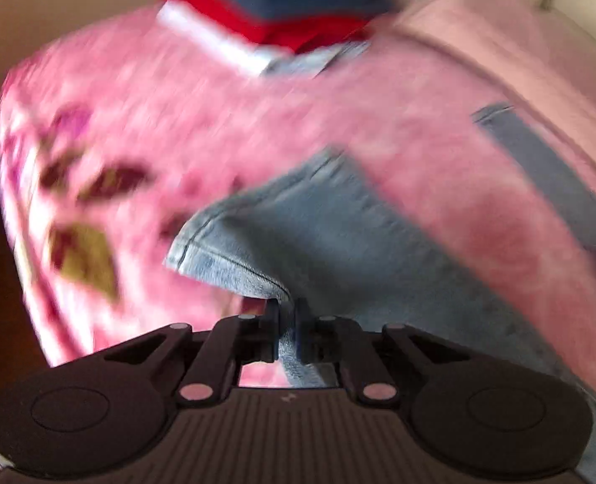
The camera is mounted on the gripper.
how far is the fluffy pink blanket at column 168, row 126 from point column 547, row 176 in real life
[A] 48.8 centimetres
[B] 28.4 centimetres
A
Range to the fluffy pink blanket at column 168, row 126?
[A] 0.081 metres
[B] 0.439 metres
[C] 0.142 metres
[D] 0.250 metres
D
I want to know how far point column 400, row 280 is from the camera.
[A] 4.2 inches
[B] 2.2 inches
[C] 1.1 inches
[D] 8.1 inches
D
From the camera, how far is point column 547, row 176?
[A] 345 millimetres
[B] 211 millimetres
A
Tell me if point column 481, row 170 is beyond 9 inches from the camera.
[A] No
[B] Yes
B
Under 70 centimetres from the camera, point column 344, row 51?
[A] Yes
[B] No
A
